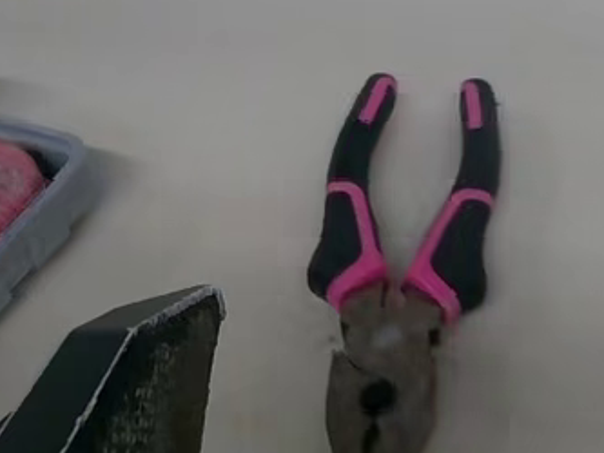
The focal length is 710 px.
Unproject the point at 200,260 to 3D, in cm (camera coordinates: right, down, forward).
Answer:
(-3.1, 1.1, 23.2)

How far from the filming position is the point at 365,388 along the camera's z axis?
0.560 feet

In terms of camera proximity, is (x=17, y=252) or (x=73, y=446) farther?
(x=17, y=252)

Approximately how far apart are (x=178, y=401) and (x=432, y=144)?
18.8 centimetres

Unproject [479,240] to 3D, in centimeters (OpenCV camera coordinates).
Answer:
(5.2, 0.4, 20.7)

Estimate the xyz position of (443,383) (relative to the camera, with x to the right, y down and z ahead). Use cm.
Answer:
(3.7, 4.1, 18.3)

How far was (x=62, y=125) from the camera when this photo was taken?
0.982 ft

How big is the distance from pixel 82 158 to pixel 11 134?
31 millimetres

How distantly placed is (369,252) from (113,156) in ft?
0.397

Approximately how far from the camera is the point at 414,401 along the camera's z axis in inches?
6.66

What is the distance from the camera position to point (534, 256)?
0.210m

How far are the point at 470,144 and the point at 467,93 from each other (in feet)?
0.091

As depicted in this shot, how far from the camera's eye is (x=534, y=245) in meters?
0.214

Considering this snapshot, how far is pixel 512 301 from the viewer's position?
0.199 metres

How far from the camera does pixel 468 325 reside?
0.641 ft

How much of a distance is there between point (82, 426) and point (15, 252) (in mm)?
175

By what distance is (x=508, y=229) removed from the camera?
0.220 m

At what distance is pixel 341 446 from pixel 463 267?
0.065 m

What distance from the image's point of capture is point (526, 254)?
21.1 cm
